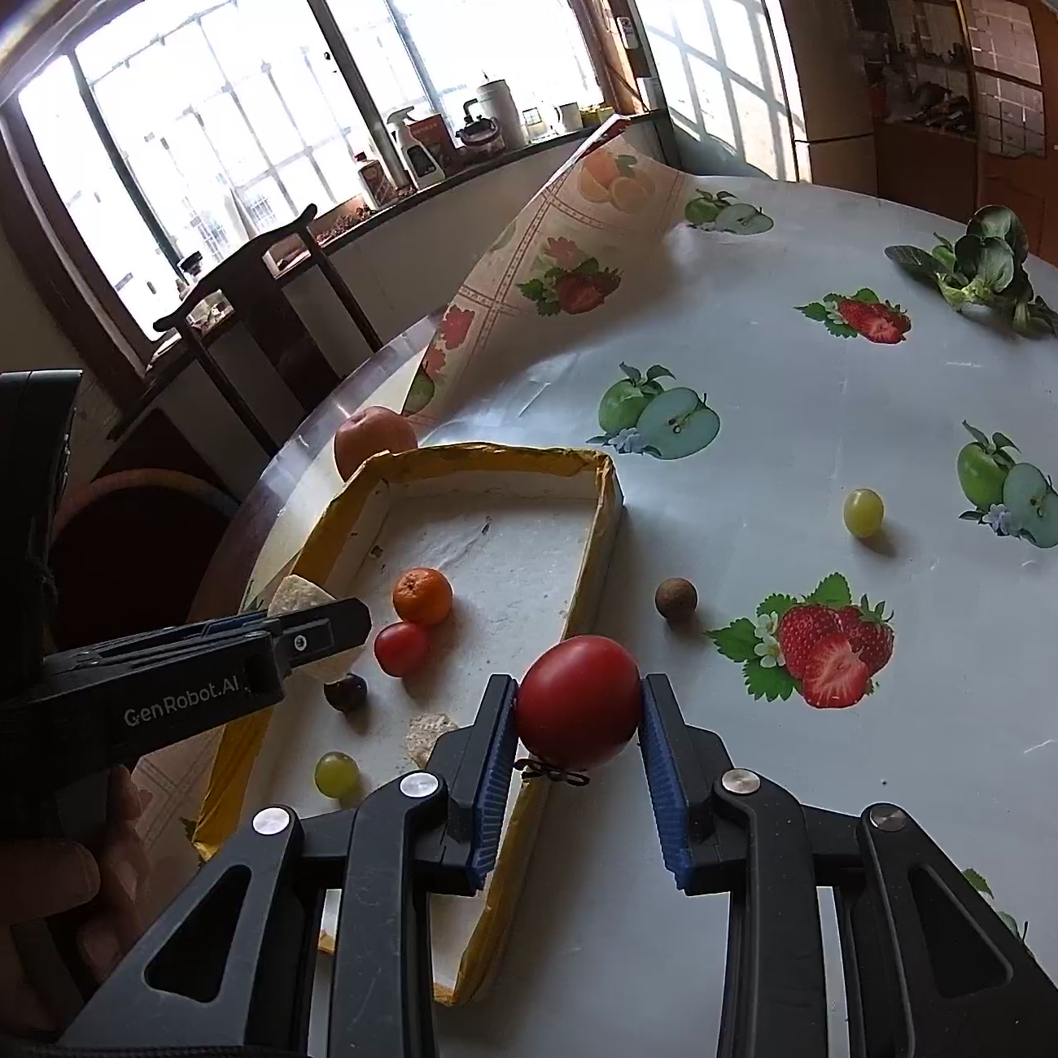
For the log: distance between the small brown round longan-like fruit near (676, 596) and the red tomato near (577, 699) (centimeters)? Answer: 14.6 cm
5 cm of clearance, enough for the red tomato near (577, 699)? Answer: yes
